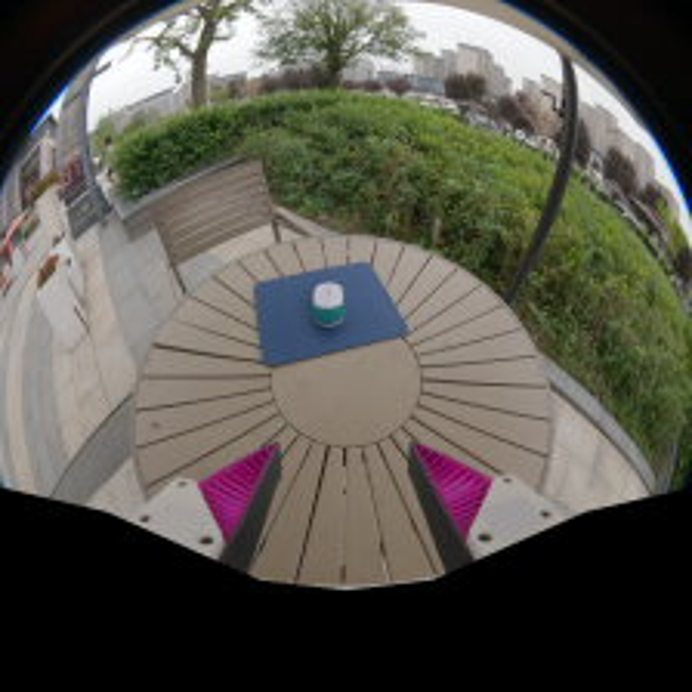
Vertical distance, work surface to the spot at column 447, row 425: 0.0 cm
